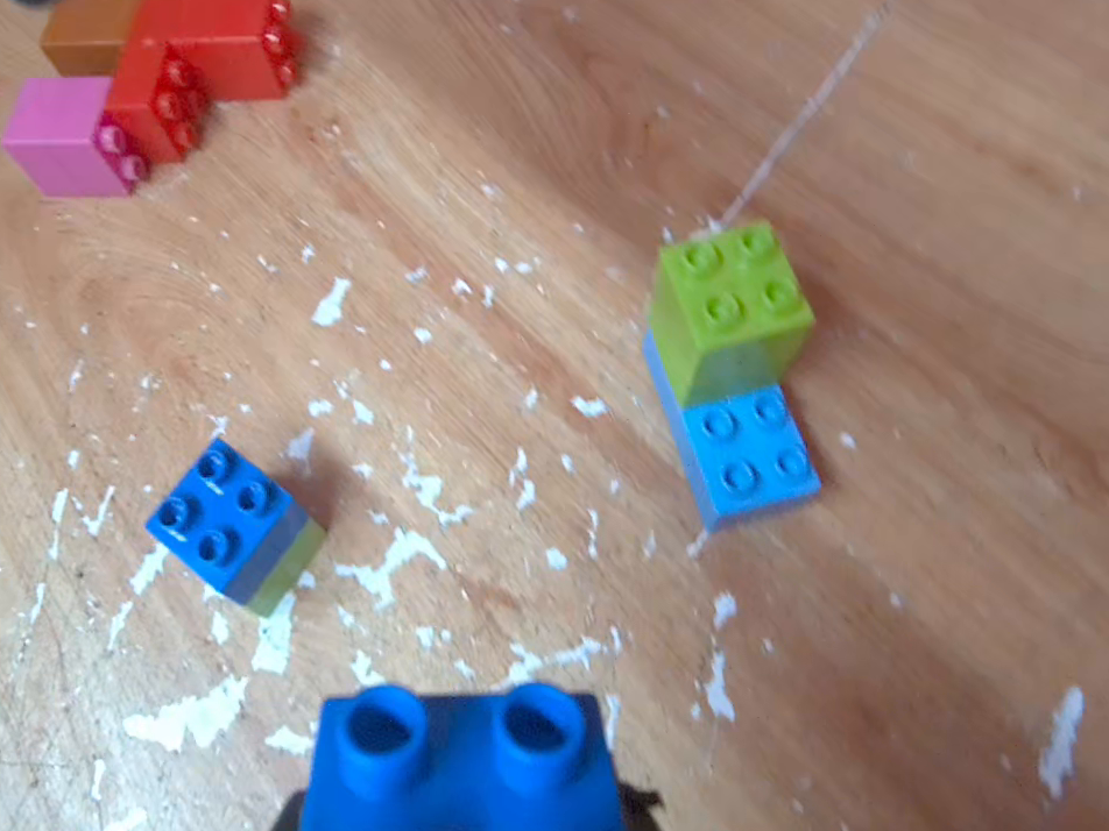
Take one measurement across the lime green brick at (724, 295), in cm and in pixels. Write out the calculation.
Physical span ≈ 4.5 cm
Endpoints: (709, 238), (751, 390)
Apparent span = sqrt((751 - 709)^2 + (390 - 238)^2) = 158 px
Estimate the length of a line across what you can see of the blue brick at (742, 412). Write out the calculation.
Physical span ≈ 3.5 cm
Endpoints: (674, 437), (785, 397)
Apparent span = sqrt((785 - 674)^2 + (437 - 397)^2) = 118 px
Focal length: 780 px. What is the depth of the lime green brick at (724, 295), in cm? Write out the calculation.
Distance from the camera = focal length * physical span / apparent span = 780 * 4.5 / 158 = 22.2 cm
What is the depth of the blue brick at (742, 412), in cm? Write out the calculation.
Distance from the camera = focal length * physical span / apparent span = 780 * 3.5 / 118 = 23.1 cm
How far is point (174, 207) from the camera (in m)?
0.32
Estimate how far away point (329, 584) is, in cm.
25.2
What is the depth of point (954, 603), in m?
0.23
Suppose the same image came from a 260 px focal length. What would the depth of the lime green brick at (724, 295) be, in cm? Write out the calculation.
Distance from the camera = focal length * physical span / apparent span = 260 * 4.5 / 158 = 7.4 cm
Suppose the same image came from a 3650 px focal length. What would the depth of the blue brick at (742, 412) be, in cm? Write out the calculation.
Distance from the camera = focal length * physical span / apparent span = 3650 * 3.5 / 118 = 108.3 cm
